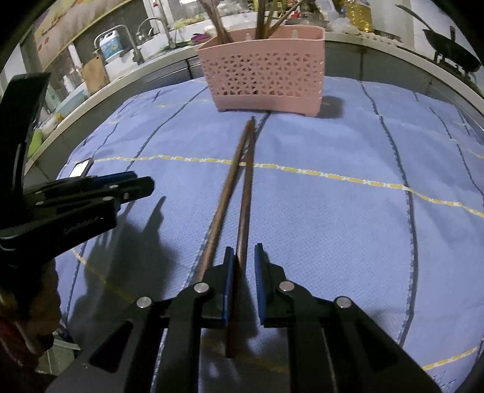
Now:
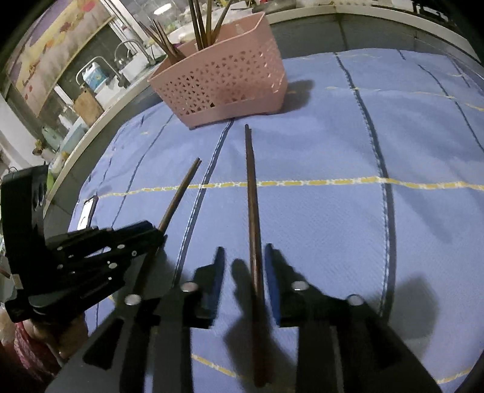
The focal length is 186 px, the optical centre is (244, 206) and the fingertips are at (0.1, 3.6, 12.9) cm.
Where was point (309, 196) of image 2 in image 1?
[348, 190]
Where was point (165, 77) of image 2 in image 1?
[219, 51]
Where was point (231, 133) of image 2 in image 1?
[270, 122]
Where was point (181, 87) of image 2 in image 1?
[231, 66]
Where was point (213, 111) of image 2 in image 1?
[253, 99]
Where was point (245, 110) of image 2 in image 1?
[285, 106]
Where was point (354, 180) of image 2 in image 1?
[385, 185]
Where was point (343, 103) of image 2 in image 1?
[371, 124]
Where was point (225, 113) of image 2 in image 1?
[264, 104]
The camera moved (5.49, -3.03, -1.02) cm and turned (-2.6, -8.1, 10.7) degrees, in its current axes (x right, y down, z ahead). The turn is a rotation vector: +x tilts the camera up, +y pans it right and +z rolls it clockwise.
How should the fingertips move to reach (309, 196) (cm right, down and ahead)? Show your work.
In image 1: (348, 190)
Lens distortion: too large to triangulate
Depth by eye ≈ 13.4 cm
Right of the camera ≈ 4.9 cm
Down from the camera ≈ -0.8 cm
From the fingertips = (right, down, depth) - fingertips = (4.9, -0.8, 13.4) - (0.1, 3.6, 12.9) = (4.8, -4.4, 0.5) cm
If I closed now, would that point be between the fingertips? no
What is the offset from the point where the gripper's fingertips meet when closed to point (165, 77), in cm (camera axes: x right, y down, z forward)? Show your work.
In image 1: (219, 51)
Lens distortion: too large to triangulate
Depth by eye ≈ 17.4 cm
Right of the camera ≈ -9.7 cm
Down from the camera ≈ -16.0 cm
From the fingertips = (right, down, depth) - fingertips = (-9.7, -16.0, 17.4) - (0.1, 3.6, 12.9) = (-9.8, -19.6, 4.5) cm
If I closed now, would that point be between the fingertips? no
